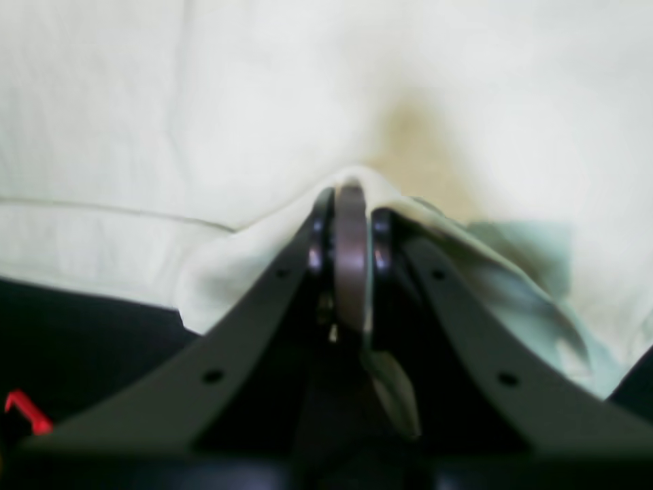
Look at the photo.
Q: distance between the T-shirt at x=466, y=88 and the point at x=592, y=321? about 0.117 m
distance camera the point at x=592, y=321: about 0.156 m
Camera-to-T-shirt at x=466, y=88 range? about 0.156 m
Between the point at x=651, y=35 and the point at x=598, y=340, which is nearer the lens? the point at x=651, y=35
